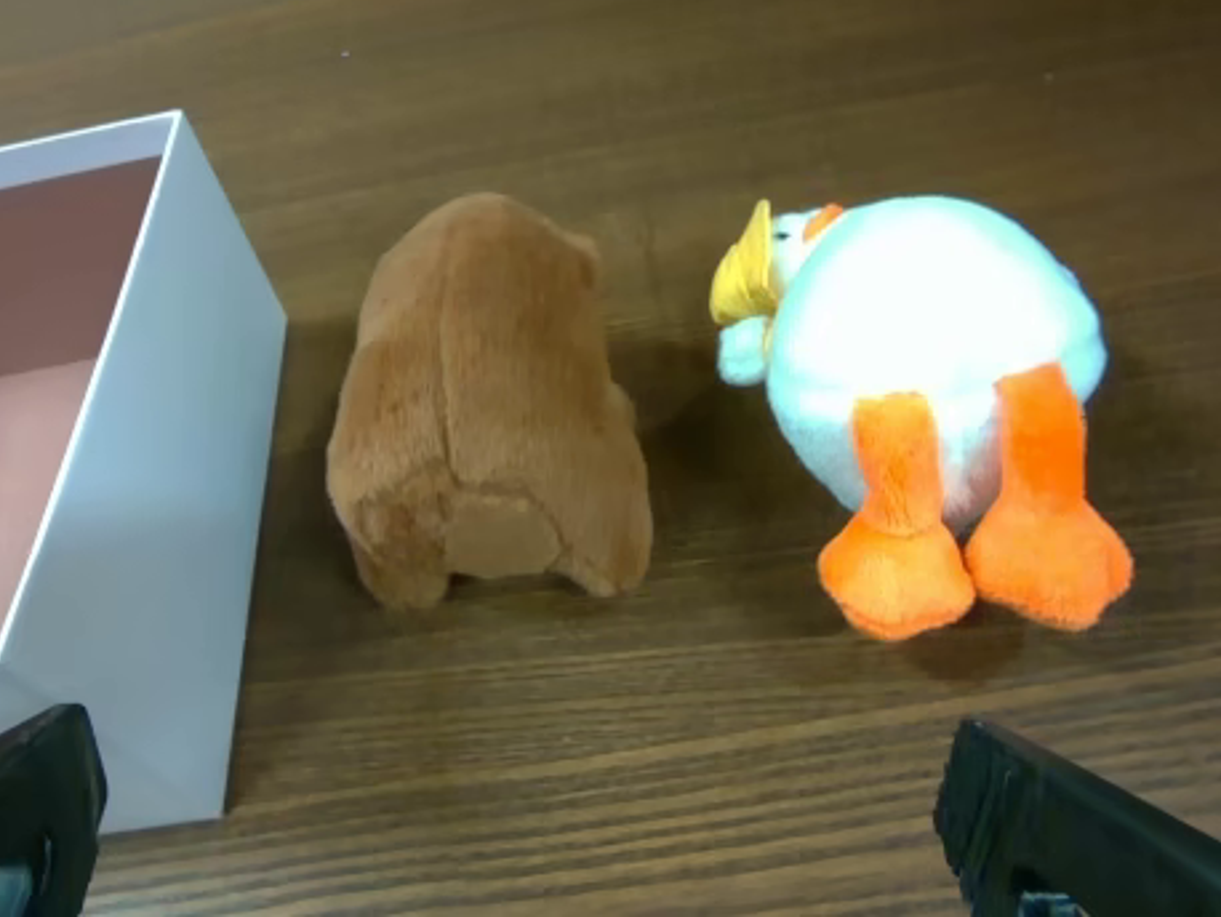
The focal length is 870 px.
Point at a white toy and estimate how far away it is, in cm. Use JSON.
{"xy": [907, 318], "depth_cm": 17.9}
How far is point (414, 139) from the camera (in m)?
0.412
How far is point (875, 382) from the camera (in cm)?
18.2
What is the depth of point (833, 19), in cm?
42.1
